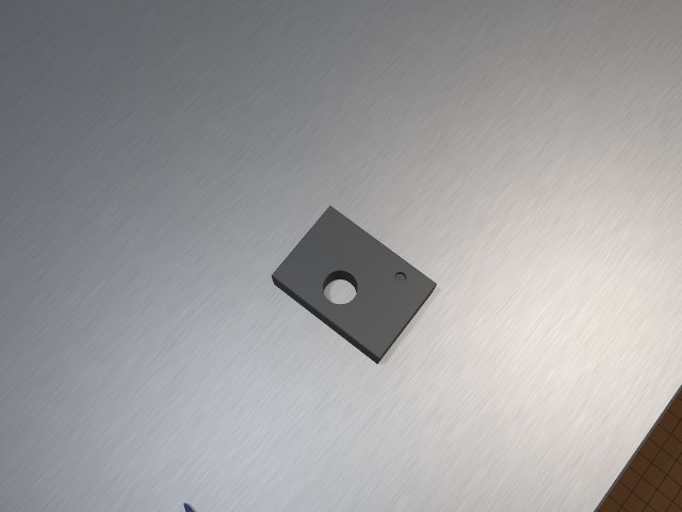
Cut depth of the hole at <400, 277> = 4 millimeters
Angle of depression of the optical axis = 73 degrees
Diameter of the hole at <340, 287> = 18 millimeters
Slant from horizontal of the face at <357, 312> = 0 degrees
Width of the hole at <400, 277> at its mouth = 6 millimeters
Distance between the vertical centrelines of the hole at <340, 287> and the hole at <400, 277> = 32 millimeters
